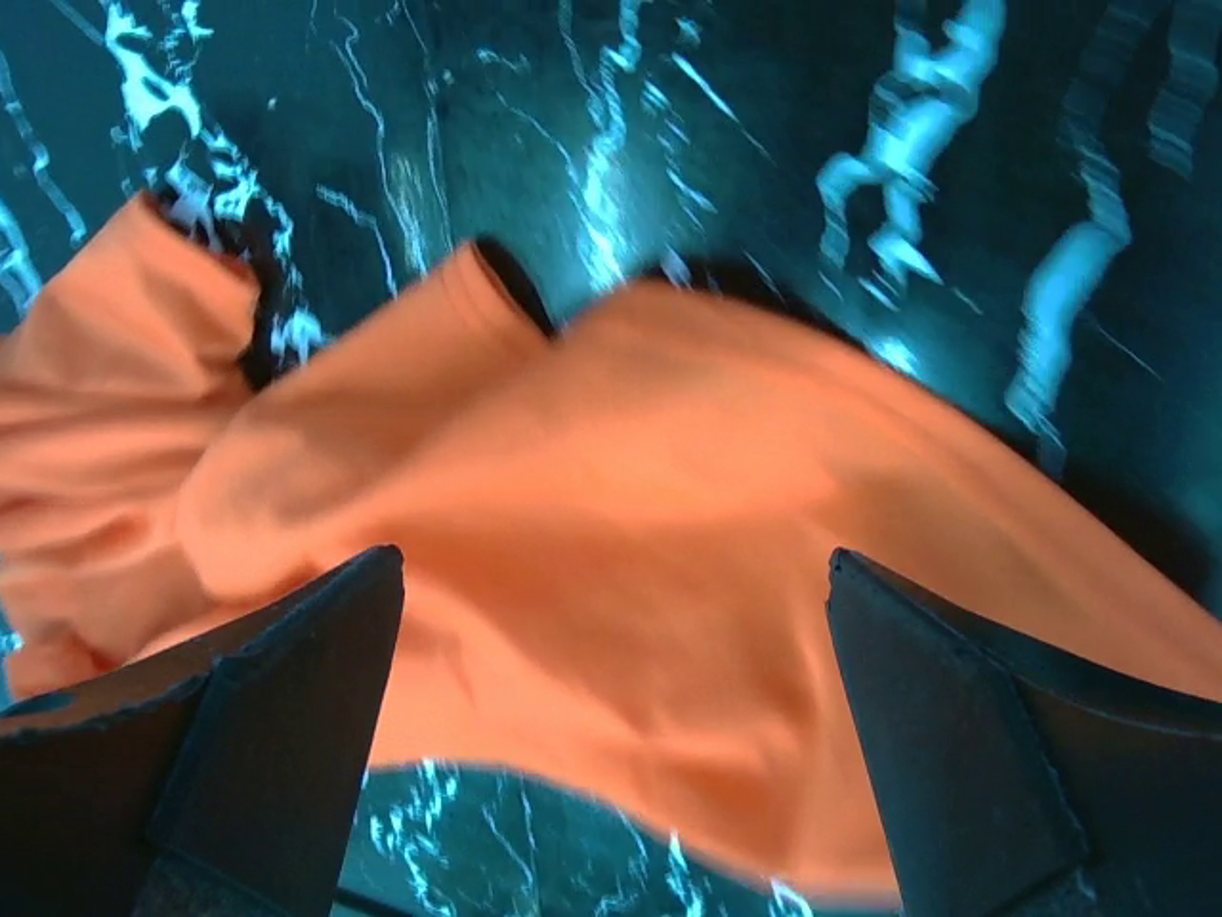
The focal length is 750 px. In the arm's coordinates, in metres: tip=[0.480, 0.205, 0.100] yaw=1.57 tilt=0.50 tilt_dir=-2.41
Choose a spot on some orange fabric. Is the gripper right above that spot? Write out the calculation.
Orange fabric: at (617, 505)
Spot straight below the gripper: (697, 423)
Offset right in the image ~ -0.022 m
Offset up in the image ~ -0.029 m
Image right, in the arm's axes = (cos(yaw), sin(yaw)) = (cos(1.57), sin(1.57)) = (0.001, 1.000)
Image up, in the arm's axes = (-sin(yaw), cos(yaw)) = (-1.000, 0.001)
Move = offset right * image right + offset up * image up = -0.022 * (0.001, 1.000) + (-0.029) * (-1.000, 0.001) = (0.029, -0.022) m
Goal = tip + move = (0.480, 0.205) + (0.029, -0.022) = (0.509, 0.183) m
Length of the move = sqrt(0.029**2 + (-0.022)**2) = 0.036 m
Lined up (within 0.02 m)? 0.036 >= 0.02, so no
